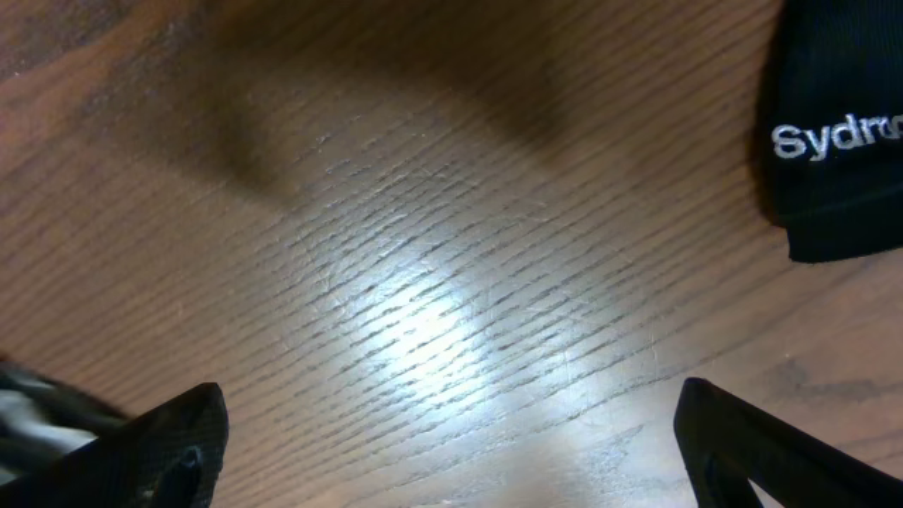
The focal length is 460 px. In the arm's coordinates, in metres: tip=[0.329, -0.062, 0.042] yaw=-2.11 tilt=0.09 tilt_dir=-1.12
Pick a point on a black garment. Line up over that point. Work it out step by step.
Black garment: pixel (833, 113)
Where the gripper would land: (439, 304)
Gap right in the image: about 0.102 m
Gap up in the image: about 0.059 m
Image right, in the arm's axes = (cos(yaw), sin(yaw)) = (cos(-2.11), sin(-2.11)) = (-0.513, -0.858)
Image up, in the arm's axes = (-sin(yaw), cos(yaw)) = (0.858, -0.513)
Move = gap right * image right + gap up * image up = 0.102 * (-0.513, -0.858) + 0.059 * (0.858, -0.513) = (-0.002, -0.118) m
Target = tip + move = (0.329, -0.062) + (-0.002, -0.118) = (0.327, -0.180) m
Length of the move = sqrt((-0.002)^2 + (-0.118)^2) = 0.118 m
Lined up already (within 0.02 m)? 0.118 >= 0.02, so no
